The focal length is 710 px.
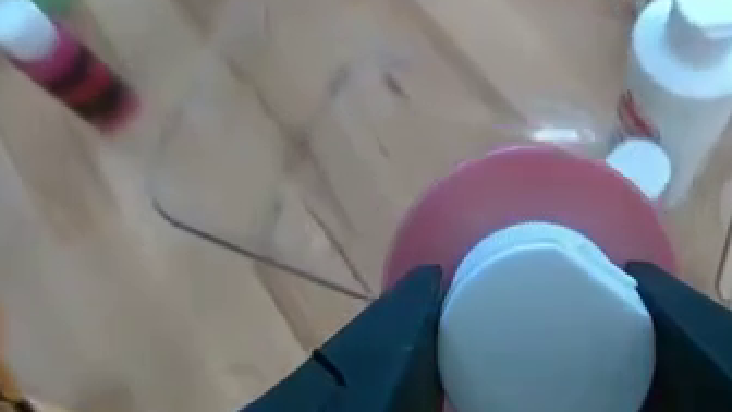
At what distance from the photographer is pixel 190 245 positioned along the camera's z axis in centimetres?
42.8

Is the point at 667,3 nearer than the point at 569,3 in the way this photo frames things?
Yes

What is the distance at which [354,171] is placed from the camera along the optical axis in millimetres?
421

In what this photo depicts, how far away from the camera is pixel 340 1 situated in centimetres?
46.3

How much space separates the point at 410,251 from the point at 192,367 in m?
0.30

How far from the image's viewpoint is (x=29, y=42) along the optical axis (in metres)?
0.39

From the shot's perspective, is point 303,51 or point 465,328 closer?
point 465,328

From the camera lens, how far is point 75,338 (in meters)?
0.42

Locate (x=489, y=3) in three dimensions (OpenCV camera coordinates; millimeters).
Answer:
(78, -129, 441)

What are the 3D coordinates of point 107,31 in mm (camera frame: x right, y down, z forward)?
(-167, -115, 492)

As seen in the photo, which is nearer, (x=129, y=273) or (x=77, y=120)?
(x=129, y=273)

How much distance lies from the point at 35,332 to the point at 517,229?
389 millimetres

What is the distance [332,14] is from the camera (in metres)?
0.46

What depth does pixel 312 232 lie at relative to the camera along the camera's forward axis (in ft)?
1.36

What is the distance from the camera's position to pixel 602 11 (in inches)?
16.69

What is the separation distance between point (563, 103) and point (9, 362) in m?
0.34

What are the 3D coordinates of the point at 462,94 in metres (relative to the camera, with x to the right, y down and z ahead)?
(0.059, -0.067, 0.424)

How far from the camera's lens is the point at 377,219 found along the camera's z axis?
408mm

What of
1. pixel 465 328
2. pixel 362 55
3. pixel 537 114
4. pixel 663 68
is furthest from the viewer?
pixel 362 55

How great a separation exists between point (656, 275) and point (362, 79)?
1.173 ft

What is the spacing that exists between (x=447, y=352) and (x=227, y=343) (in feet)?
1.09

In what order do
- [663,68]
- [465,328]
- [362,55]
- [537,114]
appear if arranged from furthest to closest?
1. [362,55]
2. [537,114]
3. [663,68]
4. [465,328]

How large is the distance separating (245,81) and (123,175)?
91 mm
